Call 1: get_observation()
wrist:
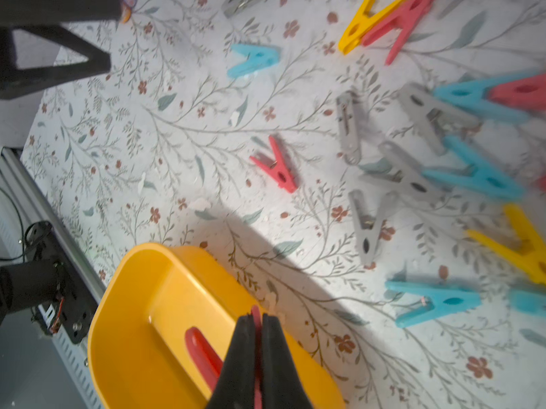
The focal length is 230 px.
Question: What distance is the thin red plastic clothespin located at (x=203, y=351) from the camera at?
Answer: around 8.8 cm

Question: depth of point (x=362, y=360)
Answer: around 19.9 cm

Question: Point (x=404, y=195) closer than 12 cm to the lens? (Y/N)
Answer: N

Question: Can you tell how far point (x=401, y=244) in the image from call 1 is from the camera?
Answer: around 19.2 cm

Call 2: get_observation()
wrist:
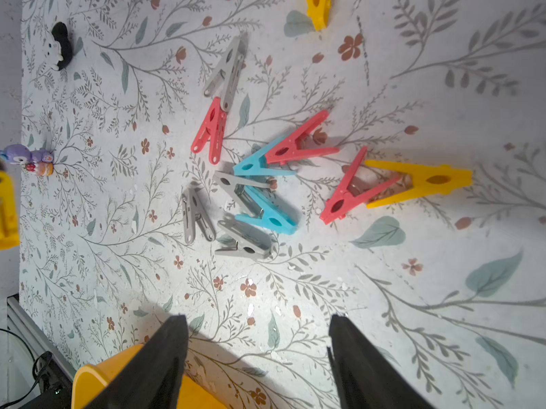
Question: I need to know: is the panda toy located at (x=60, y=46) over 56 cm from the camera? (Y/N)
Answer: N

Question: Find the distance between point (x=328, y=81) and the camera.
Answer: around 17.4 cm

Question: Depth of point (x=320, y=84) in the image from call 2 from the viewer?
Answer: around 17.7 cm

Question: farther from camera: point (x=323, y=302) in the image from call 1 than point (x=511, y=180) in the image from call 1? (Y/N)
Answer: Y

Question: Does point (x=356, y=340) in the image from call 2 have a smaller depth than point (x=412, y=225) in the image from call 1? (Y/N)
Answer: Y

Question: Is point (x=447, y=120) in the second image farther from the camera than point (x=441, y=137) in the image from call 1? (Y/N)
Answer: N

